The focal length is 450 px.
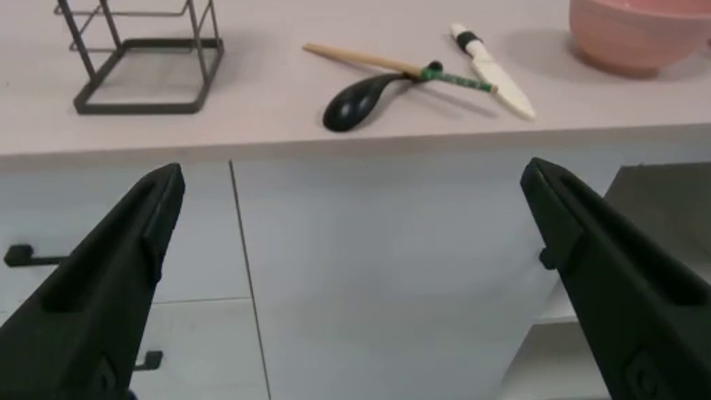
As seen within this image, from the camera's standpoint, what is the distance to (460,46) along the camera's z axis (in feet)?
1.768

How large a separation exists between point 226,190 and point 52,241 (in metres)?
0.198

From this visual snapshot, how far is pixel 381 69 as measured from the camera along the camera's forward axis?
48.3 centimetres

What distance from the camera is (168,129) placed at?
385 mm

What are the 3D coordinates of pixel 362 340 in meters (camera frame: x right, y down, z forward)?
(0.008, 0.192, 0.619)

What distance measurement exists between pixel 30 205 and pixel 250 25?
0.339 metres

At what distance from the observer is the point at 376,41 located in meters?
0.550

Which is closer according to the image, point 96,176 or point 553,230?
point 553,230

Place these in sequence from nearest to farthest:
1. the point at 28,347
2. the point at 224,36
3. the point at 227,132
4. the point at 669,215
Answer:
the point at 28,347 < the point at 227,132 < the point at 224,36 < the point at 669,215

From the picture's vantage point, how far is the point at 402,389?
2.422 ft

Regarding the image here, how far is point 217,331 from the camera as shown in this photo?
571mm

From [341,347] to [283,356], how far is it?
0.272 ft

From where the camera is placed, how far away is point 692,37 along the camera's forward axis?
45.2 cm

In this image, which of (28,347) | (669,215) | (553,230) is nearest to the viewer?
(28,347)

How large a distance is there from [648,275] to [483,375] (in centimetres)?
70.9

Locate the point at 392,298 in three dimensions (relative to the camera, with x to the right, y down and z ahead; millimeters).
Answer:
(45, 123, 565)

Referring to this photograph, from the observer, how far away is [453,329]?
0.629 metres

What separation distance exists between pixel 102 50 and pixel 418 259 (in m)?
0.431

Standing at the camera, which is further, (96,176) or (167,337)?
(167,337)

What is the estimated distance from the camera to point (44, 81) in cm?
44.9

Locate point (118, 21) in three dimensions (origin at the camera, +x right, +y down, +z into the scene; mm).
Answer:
(-313, -237, 576)

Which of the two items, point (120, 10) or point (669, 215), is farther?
point (669, 215)

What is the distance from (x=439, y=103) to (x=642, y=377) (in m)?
0.372
